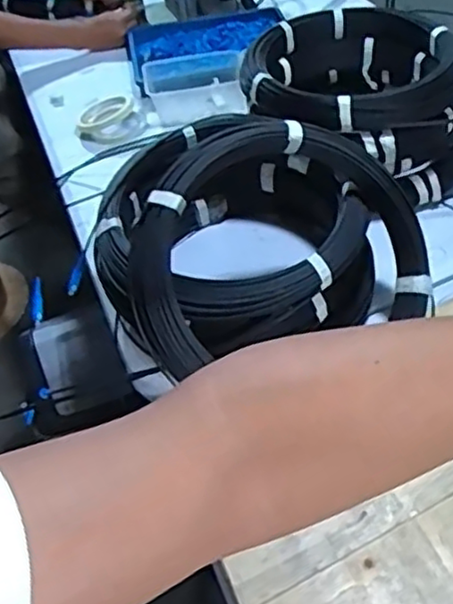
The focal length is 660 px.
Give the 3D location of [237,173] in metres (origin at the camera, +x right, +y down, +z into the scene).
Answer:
(0.014, -0.169, 0.849)

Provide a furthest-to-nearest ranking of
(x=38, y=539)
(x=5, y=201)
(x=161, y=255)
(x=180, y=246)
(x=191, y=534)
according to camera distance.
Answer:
(x=5, y=201) > (x=180, y=246) > (x=161, y=255) > (x=191, y=534) > (x=38, y=539)

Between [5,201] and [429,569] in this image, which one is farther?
[5,201]

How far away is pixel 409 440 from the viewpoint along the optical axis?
29.3 centimetres

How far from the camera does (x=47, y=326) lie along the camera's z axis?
1146mm

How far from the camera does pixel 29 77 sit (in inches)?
52.36

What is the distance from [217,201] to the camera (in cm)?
89.3

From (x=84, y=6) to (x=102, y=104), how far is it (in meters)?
0.449

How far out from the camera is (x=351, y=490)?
0.984ft

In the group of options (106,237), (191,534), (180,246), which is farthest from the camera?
(180,246)

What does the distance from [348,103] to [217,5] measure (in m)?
0.737

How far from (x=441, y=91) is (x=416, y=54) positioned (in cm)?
16.5

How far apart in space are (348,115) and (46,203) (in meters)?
0.950

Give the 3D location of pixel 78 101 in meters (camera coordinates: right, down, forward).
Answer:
(-0.274, -0.375, 1.221)

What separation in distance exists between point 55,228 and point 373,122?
1073 mm

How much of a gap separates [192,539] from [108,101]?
1.008 meters

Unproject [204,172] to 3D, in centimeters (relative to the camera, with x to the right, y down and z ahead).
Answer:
(-2.2, -13.1, 65.6)

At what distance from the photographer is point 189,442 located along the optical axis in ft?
0.868

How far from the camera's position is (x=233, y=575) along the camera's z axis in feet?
1.959

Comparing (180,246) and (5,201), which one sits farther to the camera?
(5,201)

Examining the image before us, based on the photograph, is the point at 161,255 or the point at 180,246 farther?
the point at 180,246

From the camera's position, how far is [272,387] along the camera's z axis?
0.276m

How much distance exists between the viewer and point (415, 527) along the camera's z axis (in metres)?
0.599
